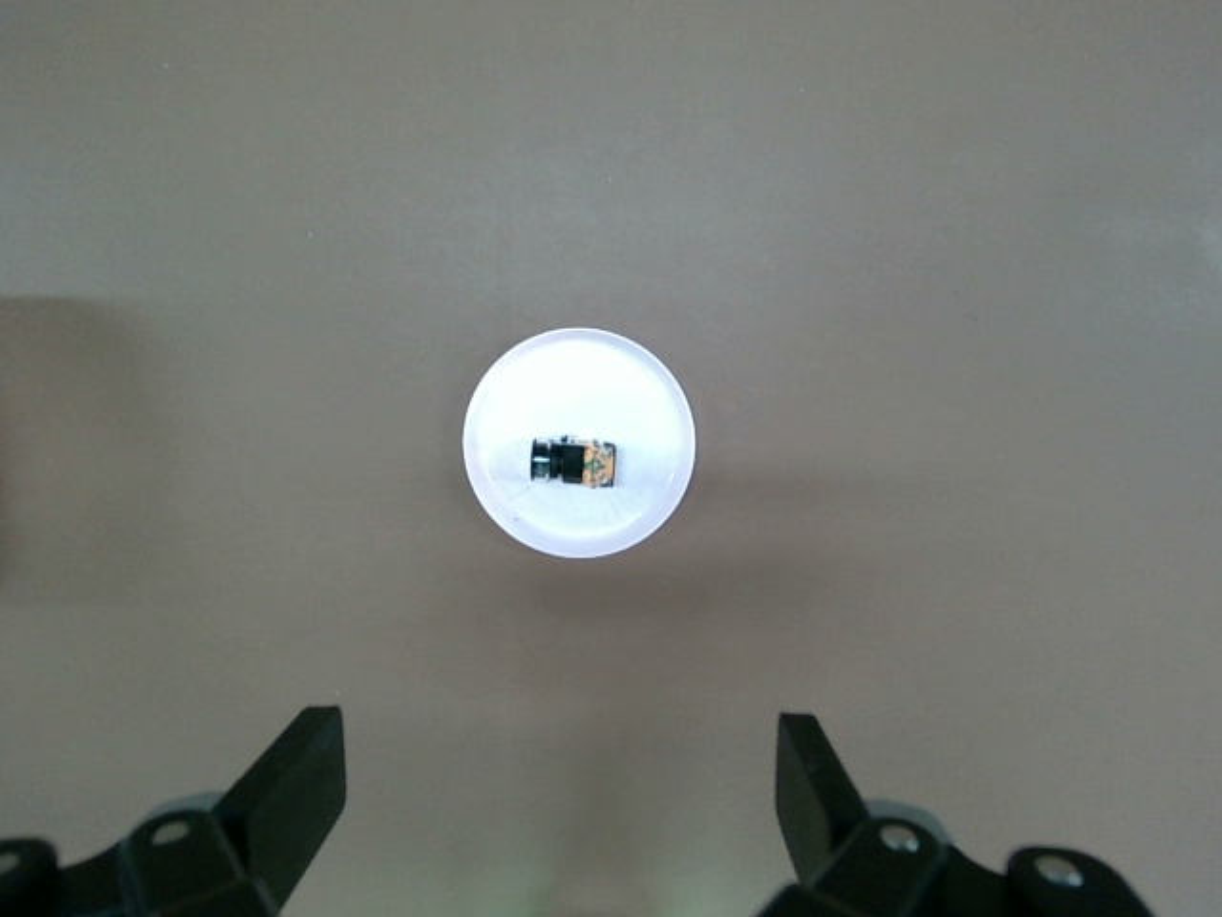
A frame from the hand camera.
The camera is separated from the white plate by 60 centimetres.
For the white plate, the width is 18 centimetres.
